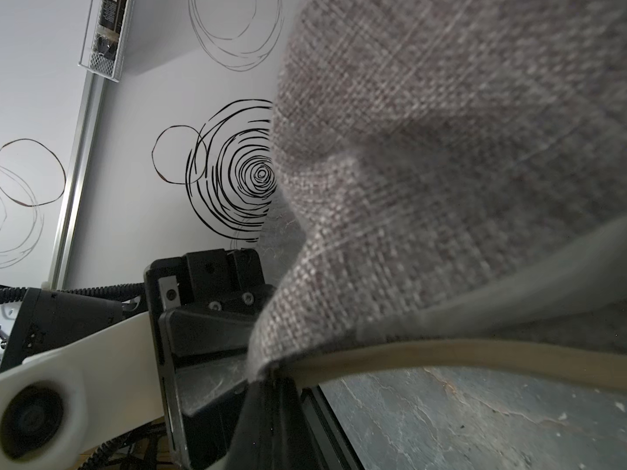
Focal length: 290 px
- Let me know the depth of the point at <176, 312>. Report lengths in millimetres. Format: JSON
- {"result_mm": 128}
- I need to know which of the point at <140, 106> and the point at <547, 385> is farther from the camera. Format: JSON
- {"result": "point at <140, 106>"}
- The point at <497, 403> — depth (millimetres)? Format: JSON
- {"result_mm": 224}
